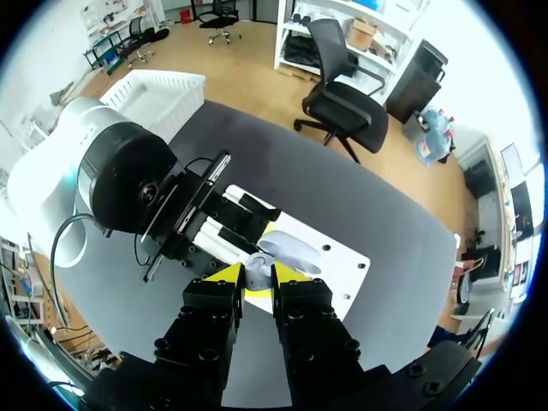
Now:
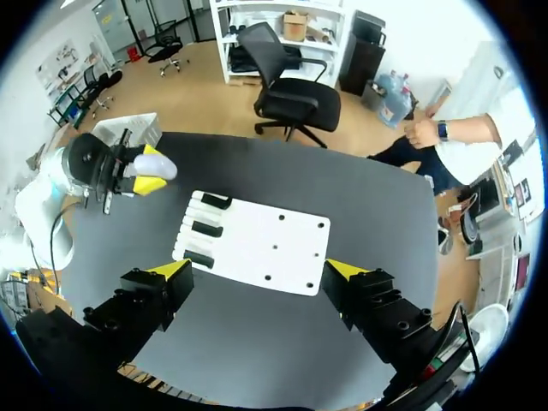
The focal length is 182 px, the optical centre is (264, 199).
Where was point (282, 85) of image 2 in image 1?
[336, 89]
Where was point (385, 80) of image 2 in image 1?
[431, 117]
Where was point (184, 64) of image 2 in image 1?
[235, 38]
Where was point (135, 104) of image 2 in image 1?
[176, 64]
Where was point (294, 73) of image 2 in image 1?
[348, 80]
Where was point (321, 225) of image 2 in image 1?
[362, 266]
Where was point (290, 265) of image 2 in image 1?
hidden
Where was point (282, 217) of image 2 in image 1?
[327, 248]
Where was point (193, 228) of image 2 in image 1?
[220, 233]
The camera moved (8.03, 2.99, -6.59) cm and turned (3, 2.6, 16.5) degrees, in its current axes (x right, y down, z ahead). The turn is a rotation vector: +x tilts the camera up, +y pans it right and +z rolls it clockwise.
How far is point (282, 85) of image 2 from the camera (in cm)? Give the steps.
In image 1: (336, 89)
Lens distortion: too large to triangulate
Depth ≈ 105.5 cm
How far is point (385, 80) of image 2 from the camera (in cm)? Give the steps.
In image 1: (431, 117)
Lens distortion: too large to triangulate
Depth ≈ 128.8 cm
